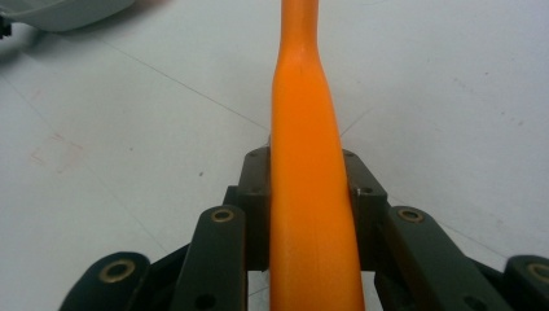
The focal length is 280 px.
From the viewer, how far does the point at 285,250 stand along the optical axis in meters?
0.071

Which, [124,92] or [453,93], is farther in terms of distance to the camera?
[124,92]

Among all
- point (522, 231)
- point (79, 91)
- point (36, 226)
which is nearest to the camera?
point (522, 231)

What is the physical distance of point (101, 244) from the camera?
166mm

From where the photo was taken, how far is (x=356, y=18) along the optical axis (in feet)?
0.714

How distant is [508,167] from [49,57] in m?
0.405

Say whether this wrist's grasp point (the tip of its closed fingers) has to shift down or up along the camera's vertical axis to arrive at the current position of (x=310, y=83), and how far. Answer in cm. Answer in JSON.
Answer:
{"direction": "up", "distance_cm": 3.5}

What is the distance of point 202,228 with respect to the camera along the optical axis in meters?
0.066

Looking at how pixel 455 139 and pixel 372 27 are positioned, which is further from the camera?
pixel 372 27

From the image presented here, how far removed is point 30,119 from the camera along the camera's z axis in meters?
0.248

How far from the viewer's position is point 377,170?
0.151 metres

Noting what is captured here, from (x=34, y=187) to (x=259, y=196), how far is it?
213 mm

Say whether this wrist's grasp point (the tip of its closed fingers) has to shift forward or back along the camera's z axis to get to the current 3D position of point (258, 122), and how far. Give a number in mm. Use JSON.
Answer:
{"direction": "forward", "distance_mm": 74}

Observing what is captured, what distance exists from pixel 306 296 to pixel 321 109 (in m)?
0.061

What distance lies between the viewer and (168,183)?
0.583ft

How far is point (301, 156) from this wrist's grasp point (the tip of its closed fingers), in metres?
0.025

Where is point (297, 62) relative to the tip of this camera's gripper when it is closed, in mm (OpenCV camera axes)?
(1, -47, 10)

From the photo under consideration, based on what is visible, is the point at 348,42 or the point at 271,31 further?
the point at 271,31

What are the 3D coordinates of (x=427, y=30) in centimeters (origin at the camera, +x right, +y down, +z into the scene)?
(10.7, -8.7, 19.4)

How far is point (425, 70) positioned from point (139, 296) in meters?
0.191

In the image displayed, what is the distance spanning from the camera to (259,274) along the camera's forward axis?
124 millimetres

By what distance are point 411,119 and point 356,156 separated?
8.0 cm

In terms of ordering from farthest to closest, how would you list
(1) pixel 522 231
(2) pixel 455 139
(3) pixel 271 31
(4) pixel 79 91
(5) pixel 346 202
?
(4) pixel 79 91 > (3) pixel 271 31 > (2) pixel 455 139 > (1) pixel 522 231 > (5) pixel 346 202

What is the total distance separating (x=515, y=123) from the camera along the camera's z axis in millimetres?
146

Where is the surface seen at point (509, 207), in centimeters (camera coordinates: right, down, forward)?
(10.7, 2.4, 12.7)

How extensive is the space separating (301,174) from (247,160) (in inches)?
0.97

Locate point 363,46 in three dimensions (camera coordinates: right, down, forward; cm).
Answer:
(6.4, -7.8, 20.1)
